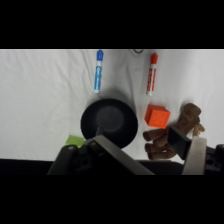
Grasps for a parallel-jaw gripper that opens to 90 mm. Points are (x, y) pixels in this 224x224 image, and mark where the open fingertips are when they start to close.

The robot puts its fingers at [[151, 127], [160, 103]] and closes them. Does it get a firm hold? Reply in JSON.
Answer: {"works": true}

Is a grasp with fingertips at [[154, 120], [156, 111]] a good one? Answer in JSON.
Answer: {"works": false, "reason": "too_narrow"}

